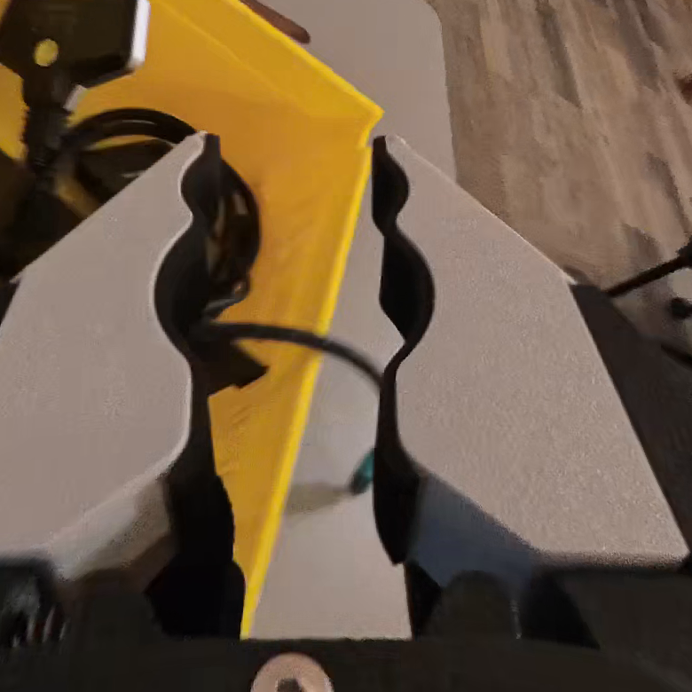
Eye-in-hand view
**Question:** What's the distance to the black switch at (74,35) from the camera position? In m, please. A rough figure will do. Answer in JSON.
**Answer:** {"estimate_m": 0.32}

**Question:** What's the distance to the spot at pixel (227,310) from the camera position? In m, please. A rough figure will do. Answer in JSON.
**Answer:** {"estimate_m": 0.38}

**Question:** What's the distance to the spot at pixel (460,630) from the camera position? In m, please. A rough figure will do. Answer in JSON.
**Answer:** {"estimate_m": 0.06}

